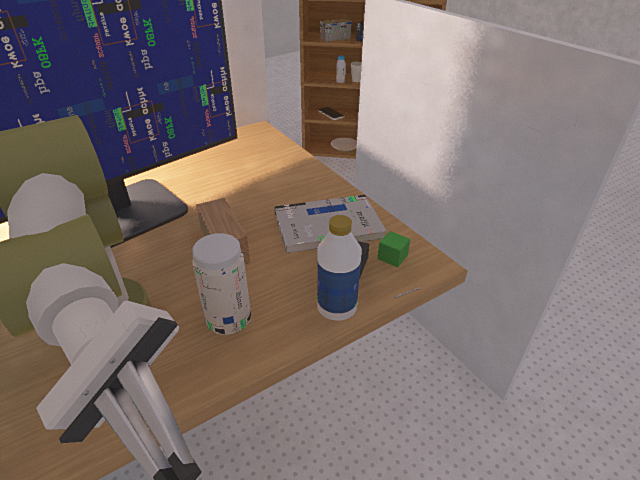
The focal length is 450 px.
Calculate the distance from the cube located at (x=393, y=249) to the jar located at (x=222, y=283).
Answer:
Approximately 0.300 m.
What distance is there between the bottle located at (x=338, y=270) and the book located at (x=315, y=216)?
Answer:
About 0.260 m, straight-line.
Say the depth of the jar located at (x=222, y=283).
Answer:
It's about 0.581 m away.
